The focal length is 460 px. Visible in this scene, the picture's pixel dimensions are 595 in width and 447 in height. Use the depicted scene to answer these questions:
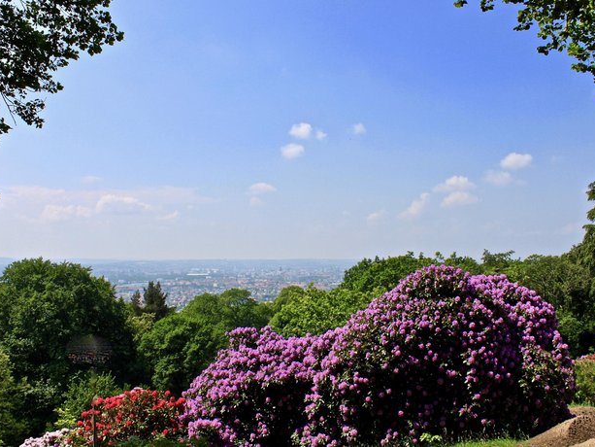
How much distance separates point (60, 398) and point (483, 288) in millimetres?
24826

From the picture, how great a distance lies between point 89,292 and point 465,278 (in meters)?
27.7

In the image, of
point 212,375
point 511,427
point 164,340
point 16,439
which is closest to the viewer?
point 511,427

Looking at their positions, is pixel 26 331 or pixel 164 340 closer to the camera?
pixel 26 331

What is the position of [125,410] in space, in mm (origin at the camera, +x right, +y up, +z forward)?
(-3279, -3570, 8881)

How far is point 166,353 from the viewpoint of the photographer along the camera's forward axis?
31.8m

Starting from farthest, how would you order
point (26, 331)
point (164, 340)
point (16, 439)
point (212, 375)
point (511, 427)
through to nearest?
point (164, 340)
point (26, 331)
point (16, 439)
point (212, 375)
point (511, 427)

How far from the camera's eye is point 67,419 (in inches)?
420

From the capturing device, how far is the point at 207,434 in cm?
760

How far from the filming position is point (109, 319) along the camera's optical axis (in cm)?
3076

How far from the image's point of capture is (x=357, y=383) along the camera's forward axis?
22.4 feet

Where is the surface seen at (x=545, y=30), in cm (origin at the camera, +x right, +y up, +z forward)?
(484, 375, 889)

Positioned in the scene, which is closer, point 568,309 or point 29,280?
point 568,309

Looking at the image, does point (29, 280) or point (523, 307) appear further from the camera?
point (29, 280)

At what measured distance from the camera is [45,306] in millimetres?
26768

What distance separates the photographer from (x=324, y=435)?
688cm

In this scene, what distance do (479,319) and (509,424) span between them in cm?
150

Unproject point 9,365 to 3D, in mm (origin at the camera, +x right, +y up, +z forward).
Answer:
(-15304, -7554, 24816)

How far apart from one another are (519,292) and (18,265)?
3058 centimetres

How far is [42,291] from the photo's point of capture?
28542mm

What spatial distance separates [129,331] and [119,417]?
26.5 metres

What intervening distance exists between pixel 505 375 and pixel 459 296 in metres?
1.35

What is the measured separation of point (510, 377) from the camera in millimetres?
6533
